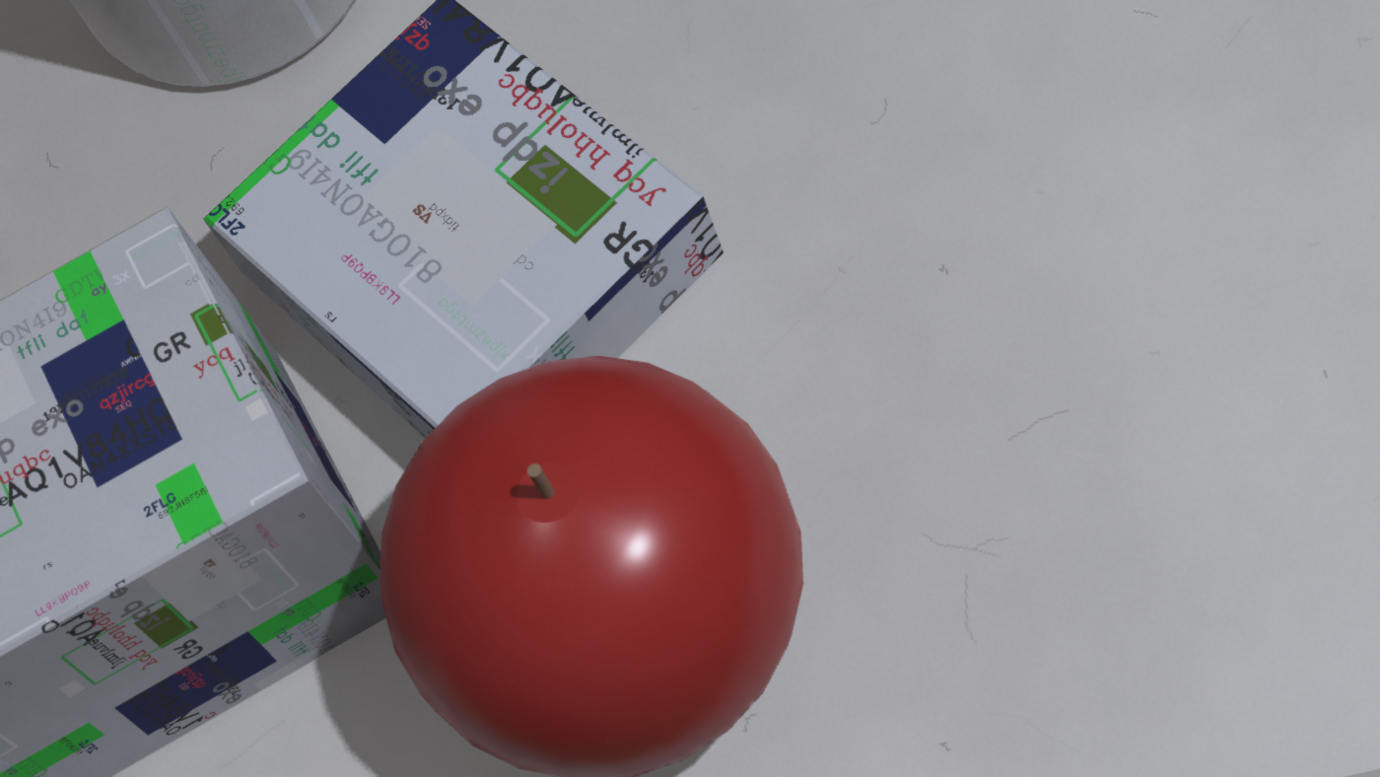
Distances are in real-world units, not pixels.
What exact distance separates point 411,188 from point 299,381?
0.05 m

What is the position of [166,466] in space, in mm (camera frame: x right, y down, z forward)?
(-98, 15, 477)

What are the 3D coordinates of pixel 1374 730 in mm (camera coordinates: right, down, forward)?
(130, 65, 485)

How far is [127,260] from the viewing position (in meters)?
0.50

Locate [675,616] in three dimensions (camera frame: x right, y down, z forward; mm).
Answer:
(-3, 40, 452)

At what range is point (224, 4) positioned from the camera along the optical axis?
0.56m

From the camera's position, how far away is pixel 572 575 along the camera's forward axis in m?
0.45

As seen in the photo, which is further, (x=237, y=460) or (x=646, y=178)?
(x=646, y=178)

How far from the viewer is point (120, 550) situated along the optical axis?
0.47 meters

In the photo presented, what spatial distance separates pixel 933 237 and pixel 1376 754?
143 mm

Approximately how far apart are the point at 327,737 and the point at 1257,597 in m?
0.19

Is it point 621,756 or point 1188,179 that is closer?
point 621,756

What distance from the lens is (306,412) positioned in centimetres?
55.0

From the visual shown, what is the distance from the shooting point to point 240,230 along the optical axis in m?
0.55

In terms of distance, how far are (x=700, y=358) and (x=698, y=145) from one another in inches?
2.07

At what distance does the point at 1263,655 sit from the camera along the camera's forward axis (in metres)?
0.49

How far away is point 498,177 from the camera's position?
540mm

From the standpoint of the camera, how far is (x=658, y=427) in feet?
1.52

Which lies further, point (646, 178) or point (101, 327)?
point (646, 178)

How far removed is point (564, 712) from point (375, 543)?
3.69 inches

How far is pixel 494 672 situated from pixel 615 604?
0.03 metres
